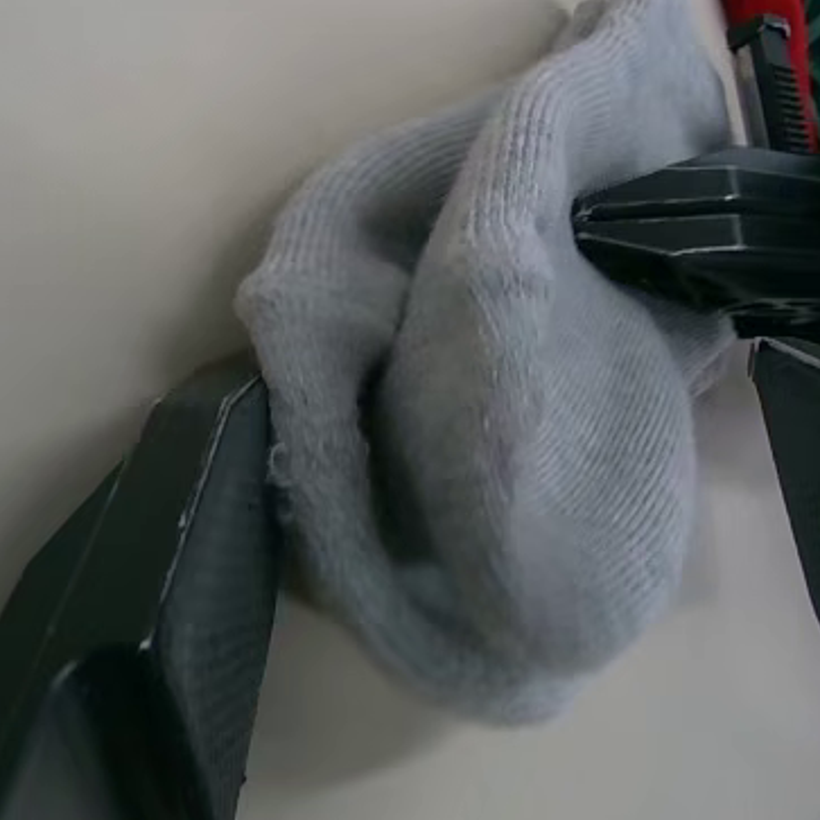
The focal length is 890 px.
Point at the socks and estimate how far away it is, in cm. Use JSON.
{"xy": [498, 434], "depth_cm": 8.2}
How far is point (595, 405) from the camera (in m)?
0.105
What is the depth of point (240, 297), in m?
0.086
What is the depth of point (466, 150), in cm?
10.9
